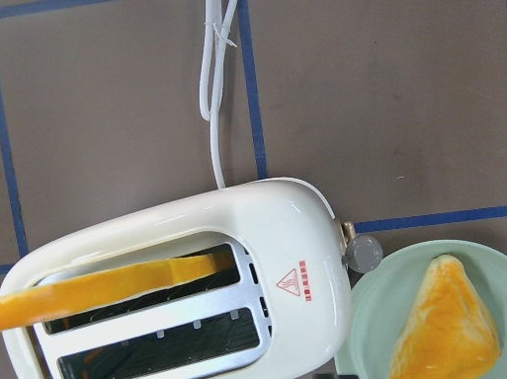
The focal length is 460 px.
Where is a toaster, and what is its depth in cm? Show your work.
Position in the image: (237, 331)
Opposite edges: (8, 352), (344, 261)
Size in pixels = √((344 − 8)² + (352 − 261)²) = 348 px
Physical size ≈ 22.4 cm
Distance = focal length × physical size / size in pixels = 460 × 22.4 / 348 = 29.6 cm
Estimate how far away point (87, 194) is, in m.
0.44
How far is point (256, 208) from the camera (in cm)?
27.1
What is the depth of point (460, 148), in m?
0.42
